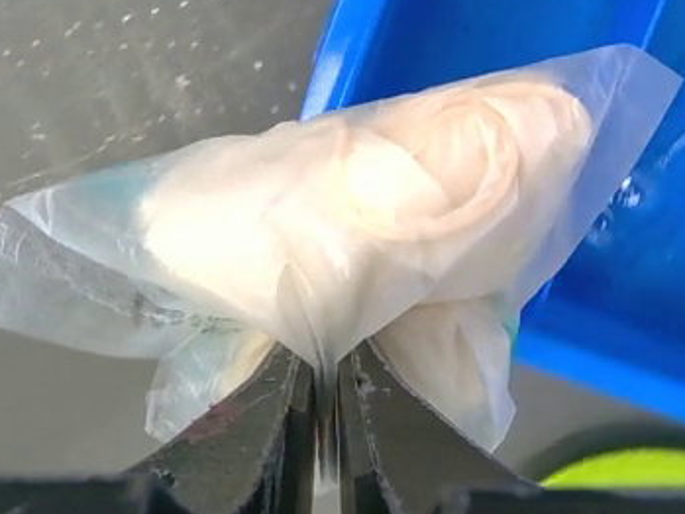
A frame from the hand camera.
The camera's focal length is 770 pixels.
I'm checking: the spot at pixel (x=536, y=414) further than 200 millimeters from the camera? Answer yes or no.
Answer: yes
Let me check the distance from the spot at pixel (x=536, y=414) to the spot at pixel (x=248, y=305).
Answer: 22.6 centimeters
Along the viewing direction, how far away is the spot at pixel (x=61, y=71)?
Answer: 30.5 centimeters
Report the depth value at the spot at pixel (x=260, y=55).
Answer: 30.1 centimeters
